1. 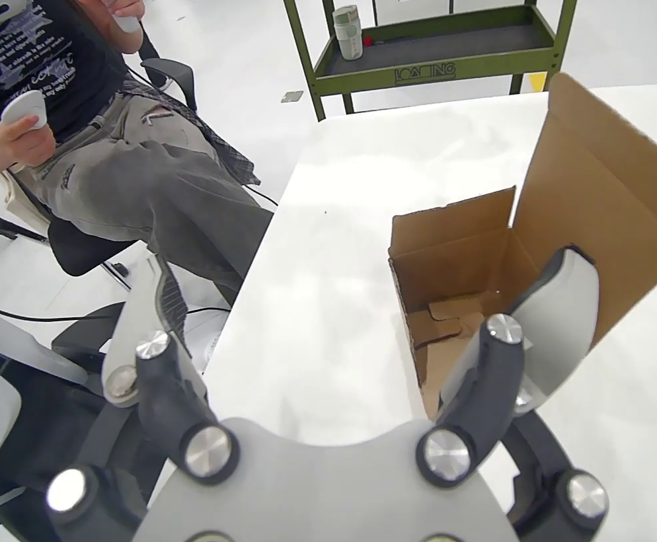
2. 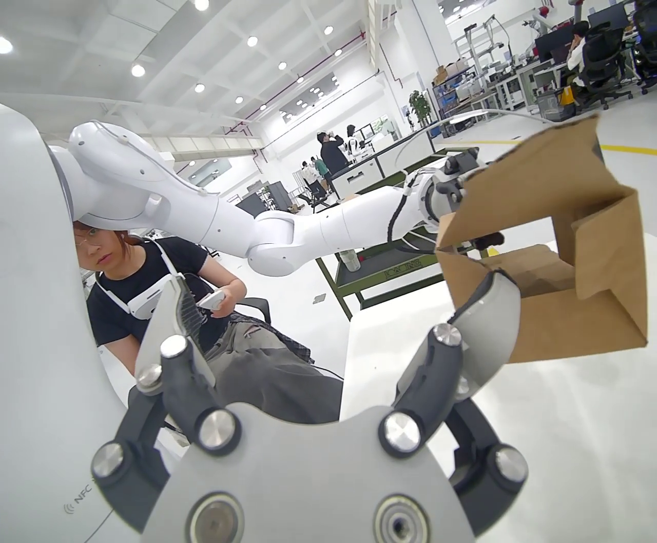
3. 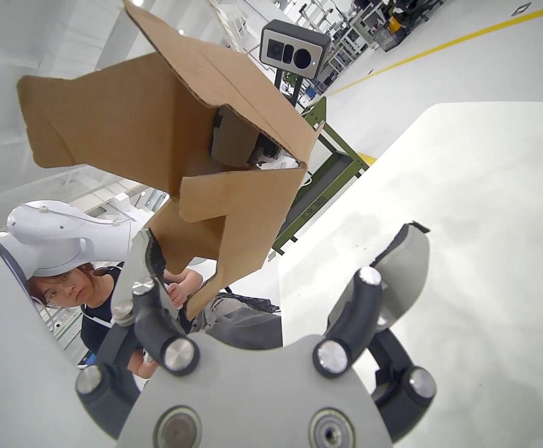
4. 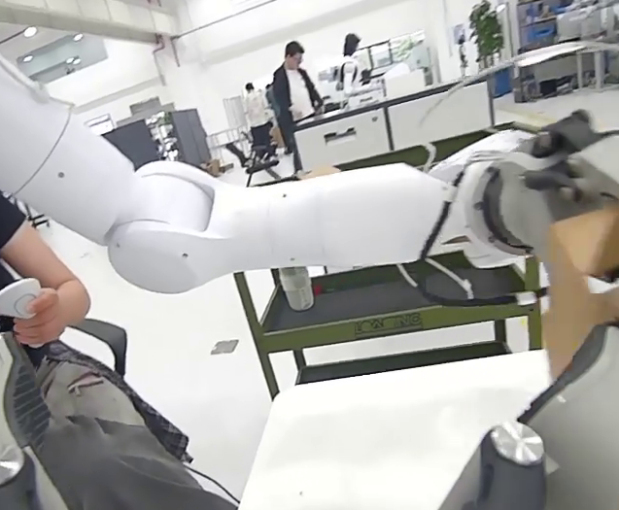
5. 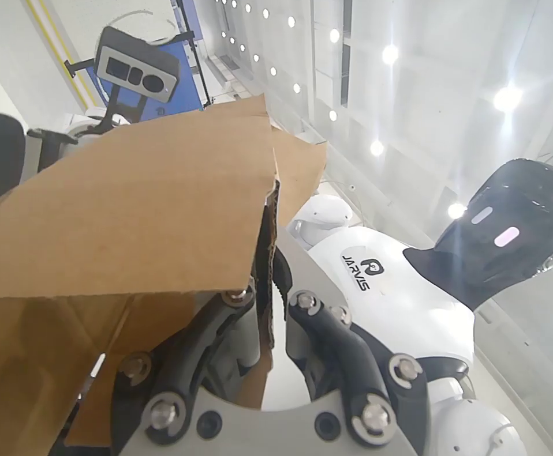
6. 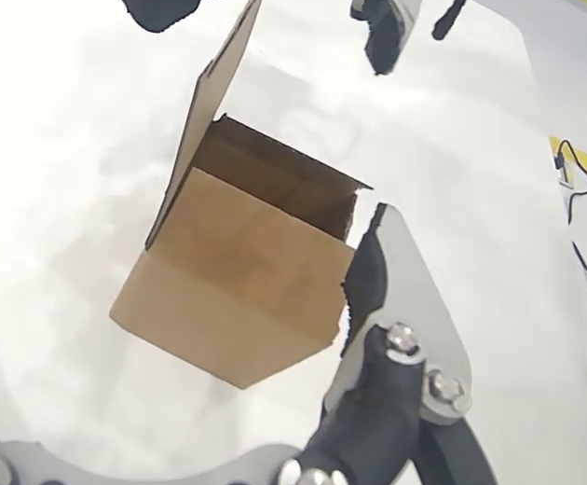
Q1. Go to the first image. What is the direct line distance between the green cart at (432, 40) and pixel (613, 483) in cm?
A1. 106.8 cm

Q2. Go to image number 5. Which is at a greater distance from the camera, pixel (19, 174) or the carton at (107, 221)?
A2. pixel (19, 174)

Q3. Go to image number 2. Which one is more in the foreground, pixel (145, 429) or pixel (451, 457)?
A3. pixel (145, 429)

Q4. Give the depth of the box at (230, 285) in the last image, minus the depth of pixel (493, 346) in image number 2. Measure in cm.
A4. 9.7 cm

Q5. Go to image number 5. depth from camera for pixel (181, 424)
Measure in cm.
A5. 5.6 cm

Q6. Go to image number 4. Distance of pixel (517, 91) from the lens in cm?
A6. 570.0 cm

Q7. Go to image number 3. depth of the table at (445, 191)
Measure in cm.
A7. 30.5 cm

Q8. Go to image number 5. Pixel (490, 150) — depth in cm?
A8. 405.7 cm

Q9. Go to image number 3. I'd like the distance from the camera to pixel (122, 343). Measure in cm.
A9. 7.2 cm

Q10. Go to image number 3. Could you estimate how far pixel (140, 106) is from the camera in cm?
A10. 9.1 cm

